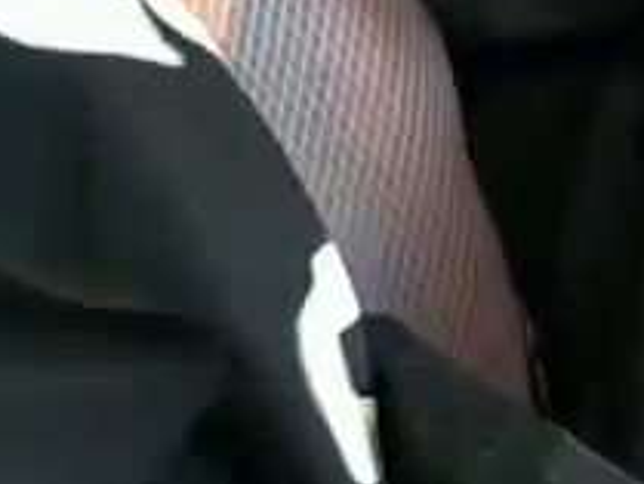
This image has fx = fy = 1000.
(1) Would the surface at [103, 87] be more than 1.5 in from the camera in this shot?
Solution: Yes
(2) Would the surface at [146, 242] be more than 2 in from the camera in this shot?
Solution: Yes
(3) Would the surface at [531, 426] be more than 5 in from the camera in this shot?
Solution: No
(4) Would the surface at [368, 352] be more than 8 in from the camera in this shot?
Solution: No
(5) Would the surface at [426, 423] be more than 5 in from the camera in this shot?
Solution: No
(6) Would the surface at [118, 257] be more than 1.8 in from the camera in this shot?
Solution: Yes
